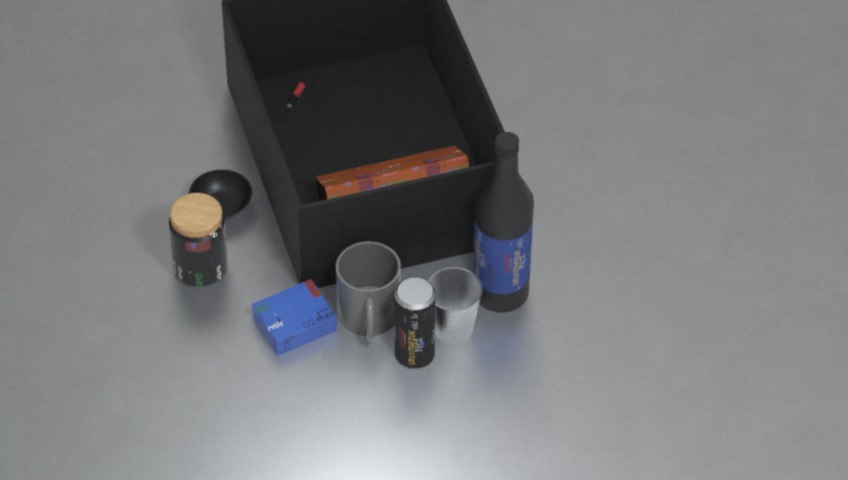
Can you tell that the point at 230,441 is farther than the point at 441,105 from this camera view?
No

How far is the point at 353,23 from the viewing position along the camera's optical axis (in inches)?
152.51

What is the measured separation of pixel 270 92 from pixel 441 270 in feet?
1.544

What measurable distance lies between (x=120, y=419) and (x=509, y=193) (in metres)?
0.582

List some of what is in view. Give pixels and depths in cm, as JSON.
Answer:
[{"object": "can", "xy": [415, 322], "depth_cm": 349.0}, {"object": "box", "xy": [294, 317], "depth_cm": 358.7}]

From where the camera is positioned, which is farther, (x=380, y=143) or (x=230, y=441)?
(x=380, y=143)

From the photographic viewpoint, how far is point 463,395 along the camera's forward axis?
3544mm

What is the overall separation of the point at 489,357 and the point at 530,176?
12.78 inches

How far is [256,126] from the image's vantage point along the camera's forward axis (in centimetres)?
371.5

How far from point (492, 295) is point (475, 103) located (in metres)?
0.283

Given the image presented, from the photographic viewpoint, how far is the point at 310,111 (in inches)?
152.08

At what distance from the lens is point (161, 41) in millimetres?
3955

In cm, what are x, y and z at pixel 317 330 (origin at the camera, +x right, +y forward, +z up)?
(-14.1, 358.8, -12.0)

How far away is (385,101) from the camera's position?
3876 millimetres

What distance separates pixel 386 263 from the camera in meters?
3.607

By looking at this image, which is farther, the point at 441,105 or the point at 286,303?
the point at 441,105

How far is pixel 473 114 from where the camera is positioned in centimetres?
374.4

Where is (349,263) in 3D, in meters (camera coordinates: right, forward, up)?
(-0.099, 3.604, -0.031)
